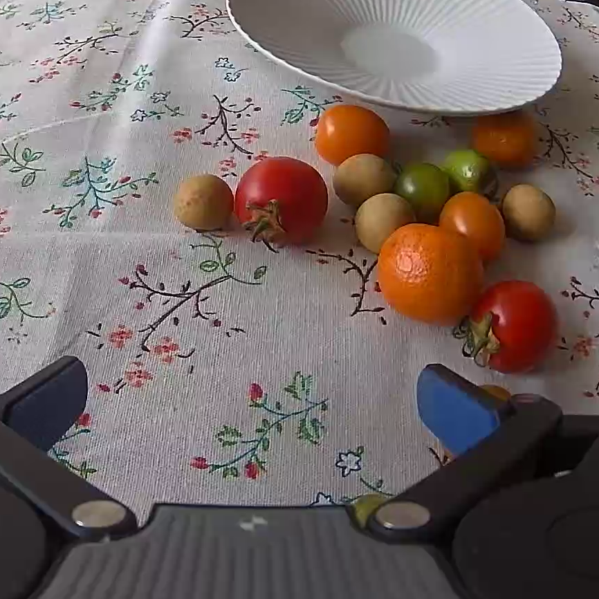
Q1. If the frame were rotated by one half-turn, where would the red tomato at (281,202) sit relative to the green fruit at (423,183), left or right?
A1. right

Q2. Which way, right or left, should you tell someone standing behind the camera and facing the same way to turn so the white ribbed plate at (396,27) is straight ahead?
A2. right

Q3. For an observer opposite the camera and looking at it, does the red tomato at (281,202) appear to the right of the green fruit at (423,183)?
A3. yes

